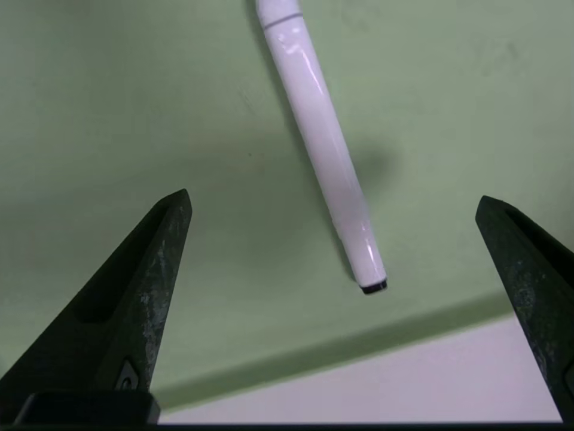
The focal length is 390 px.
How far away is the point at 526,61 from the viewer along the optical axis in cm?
15.4

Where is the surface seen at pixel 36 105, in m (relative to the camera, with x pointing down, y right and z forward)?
(-0.045, -0.101, 0.160)

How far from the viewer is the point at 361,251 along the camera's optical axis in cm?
16.0

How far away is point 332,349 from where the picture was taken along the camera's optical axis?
0.615 feet

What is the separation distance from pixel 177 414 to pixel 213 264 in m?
0.087

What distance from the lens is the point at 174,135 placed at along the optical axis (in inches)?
6.40

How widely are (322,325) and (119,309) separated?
0.408ft

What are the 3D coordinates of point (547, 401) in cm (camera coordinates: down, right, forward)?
(10.0, 14.1, 19.9)

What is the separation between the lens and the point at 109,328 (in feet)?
0.239

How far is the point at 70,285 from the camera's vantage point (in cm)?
18.0

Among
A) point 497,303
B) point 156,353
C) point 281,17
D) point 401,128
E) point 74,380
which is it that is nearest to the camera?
point 74,380

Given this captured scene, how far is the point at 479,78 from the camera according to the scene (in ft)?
0.512

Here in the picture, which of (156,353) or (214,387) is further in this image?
(214,387)

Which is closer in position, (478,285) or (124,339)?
(124,339)

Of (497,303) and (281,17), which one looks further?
(497,303)

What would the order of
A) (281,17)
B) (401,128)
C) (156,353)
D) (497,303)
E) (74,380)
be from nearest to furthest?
(74,380)
(156,353)
(281,17)
(401,128)
(497,303)

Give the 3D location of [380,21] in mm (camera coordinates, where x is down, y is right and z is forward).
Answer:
(-77, 37, 151)

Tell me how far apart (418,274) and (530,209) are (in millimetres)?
59

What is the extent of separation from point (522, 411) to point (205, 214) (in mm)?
197

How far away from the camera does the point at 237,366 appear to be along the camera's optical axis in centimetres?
19.1

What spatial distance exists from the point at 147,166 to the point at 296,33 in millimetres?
81

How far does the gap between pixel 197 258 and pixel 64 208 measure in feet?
0.200

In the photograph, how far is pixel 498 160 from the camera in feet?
0.541
